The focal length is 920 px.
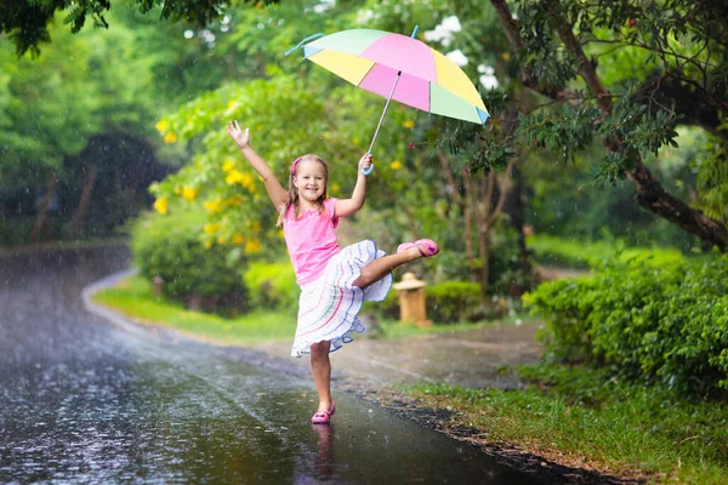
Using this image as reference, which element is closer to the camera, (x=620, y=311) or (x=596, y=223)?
(x=620, y=311)

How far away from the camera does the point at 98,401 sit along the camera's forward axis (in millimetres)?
7523

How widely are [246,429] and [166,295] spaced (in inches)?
603

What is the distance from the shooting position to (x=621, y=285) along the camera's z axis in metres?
8.30

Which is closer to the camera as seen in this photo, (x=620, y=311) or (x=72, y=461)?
(x=72, y=461)

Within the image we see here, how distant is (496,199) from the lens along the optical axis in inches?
678

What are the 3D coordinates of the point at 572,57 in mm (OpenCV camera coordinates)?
(1686, -1499, 7480)

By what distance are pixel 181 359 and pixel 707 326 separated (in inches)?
241

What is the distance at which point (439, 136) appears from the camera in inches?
297

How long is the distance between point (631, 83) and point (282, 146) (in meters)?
6.89

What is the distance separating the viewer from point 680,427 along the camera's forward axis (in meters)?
7.20

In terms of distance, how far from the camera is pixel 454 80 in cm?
617

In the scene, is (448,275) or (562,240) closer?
(448,275)

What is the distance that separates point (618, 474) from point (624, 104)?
117 inches

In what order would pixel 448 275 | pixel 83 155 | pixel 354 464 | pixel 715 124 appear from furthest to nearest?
pixel 83 155 > pixel 448 275 > pixel 715 124 > pixel 354 464

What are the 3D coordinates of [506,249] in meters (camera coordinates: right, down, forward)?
(2.53, 0.12, 16.36)

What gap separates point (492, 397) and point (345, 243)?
9.31 m

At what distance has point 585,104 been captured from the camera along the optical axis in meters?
7.18

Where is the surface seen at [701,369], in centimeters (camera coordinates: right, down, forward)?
(280, 105, 764)

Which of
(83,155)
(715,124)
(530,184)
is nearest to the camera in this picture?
(715,124)

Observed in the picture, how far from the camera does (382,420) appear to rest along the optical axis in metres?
6.45

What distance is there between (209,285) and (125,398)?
12.2 m

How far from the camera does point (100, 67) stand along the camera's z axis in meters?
38.1
